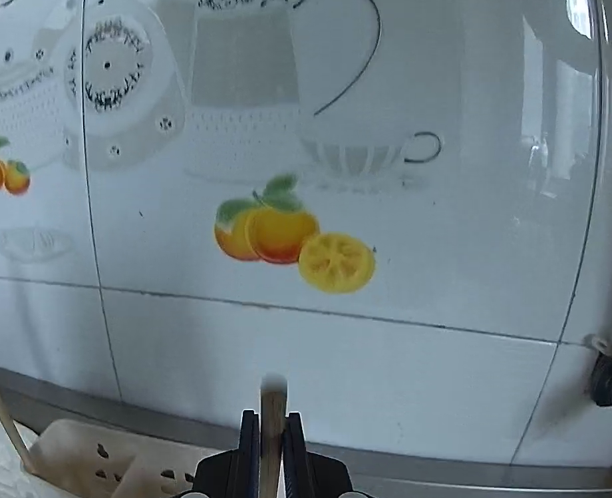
sensor-to-spot at 562,494 distance - 23.4 cm
the spot at 227,464 depth from viewpoint - 8.3 cm
the spot at 464,417 z-depth - 25.7 cm
